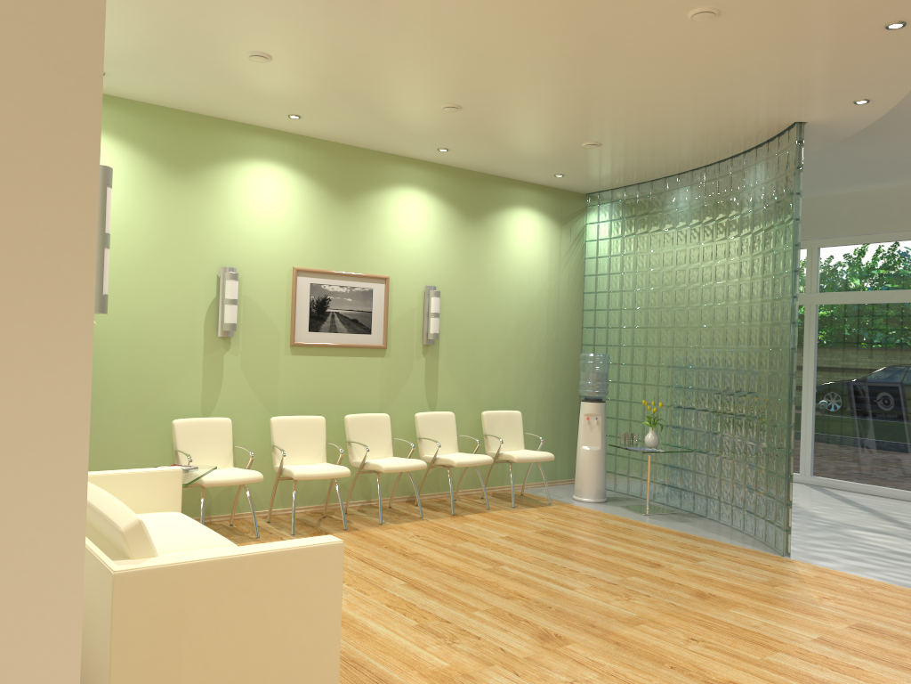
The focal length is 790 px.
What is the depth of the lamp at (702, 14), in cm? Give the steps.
Edges: (688, 14), (719, 14)
Actual size ≈ 16.9 cm
Size in pixels = 719 - 688 = 31 px
Depth = focal length × actual size / size in pixels = 790 × 16.9 / 31 = 430.7 cm
